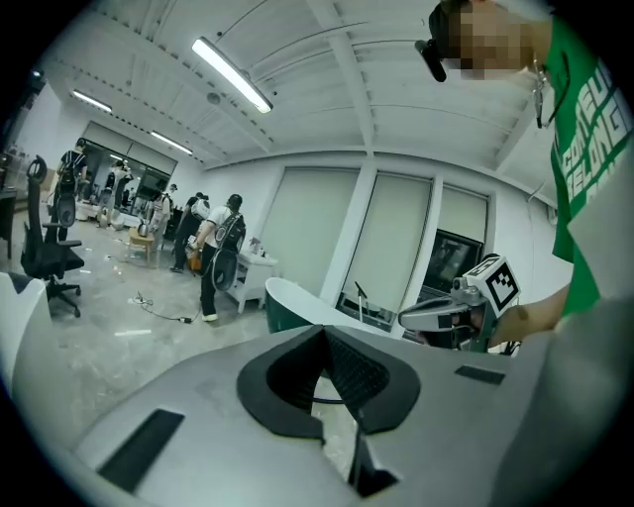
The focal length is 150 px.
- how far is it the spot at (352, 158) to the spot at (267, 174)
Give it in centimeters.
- 167.9 cm
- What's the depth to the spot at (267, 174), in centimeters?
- 271.6 cm
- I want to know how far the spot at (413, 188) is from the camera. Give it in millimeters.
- 1785 mm
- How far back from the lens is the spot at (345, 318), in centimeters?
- 164.1 cm
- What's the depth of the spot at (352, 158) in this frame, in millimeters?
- 2015 mm
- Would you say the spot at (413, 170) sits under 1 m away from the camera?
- nope
